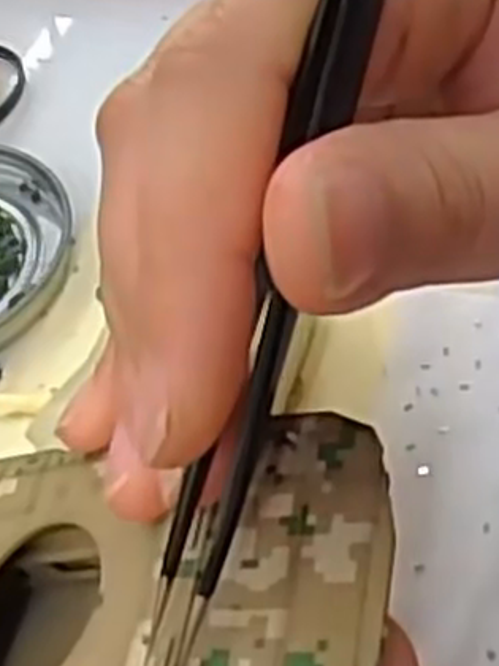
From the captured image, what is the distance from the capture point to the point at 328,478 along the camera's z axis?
150mm

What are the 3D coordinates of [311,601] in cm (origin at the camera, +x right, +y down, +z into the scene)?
(0.7, 3.1, 14.2)

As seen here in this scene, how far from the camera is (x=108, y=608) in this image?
0.515 feet

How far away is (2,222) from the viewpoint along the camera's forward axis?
0.319 m

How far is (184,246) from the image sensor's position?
128mm

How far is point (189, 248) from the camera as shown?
0.419ft

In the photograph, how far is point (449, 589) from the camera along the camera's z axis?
0.234 m

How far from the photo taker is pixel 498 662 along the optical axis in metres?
0.225

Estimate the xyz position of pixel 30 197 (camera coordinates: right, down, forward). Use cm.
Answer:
(-6.0, -3.8, 32.5)

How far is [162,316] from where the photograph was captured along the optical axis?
5.08 inches

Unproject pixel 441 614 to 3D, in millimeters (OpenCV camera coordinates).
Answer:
(37, 54, 231)

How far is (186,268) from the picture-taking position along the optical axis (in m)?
0.128
